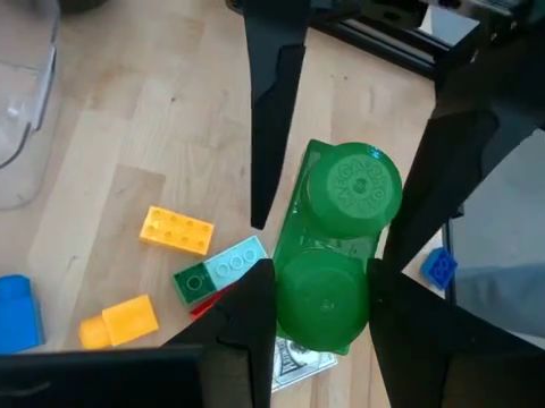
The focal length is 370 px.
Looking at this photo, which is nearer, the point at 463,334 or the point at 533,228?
the point at 463,334

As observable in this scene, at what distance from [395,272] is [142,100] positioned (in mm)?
380

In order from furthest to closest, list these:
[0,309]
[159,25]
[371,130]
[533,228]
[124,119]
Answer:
[533,228]
[371,130]
[159,25]
[124,119]
[0,309]

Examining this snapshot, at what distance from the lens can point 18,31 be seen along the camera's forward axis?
38.0 centimetres

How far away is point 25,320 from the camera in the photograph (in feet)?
0.93

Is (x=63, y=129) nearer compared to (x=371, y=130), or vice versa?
(x=63, y=129)

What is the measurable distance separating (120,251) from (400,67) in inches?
19.30

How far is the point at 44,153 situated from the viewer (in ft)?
1.16

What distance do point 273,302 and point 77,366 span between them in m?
0.05

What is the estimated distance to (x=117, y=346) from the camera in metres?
0.30

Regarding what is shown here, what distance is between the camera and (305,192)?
107mm

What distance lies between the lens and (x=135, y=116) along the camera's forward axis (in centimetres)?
39.7

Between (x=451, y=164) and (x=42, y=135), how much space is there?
0.38 m

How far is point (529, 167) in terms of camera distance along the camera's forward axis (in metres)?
1.95

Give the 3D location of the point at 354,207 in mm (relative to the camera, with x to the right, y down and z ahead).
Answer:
(22, 1, 99)

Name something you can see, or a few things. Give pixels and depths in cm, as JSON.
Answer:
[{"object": "green two-stud brick", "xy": [326, 266], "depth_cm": 9.7}]

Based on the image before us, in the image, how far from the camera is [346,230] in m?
0.10

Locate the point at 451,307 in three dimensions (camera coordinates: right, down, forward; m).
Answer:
(0.036, 0.021, 0.071)
